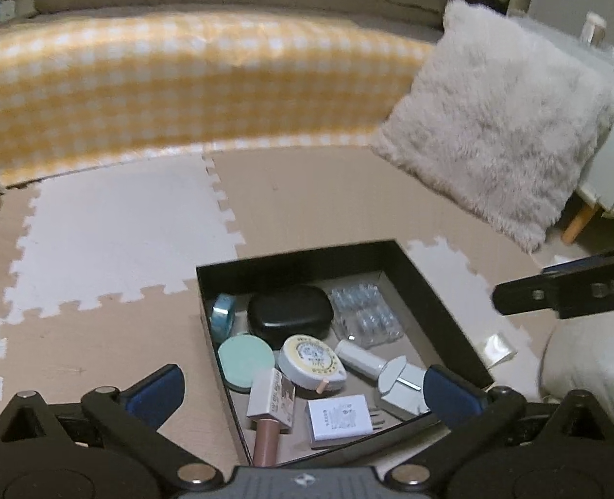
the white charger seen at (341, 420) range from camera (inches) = 9.8
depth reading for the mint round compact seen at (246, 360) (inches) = 11.2
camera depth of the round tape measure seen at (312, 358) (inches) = 11.1
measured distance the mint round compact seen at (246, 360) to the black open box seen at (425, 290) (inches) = 6.7
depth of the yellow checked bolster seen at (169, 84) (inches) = 18.0
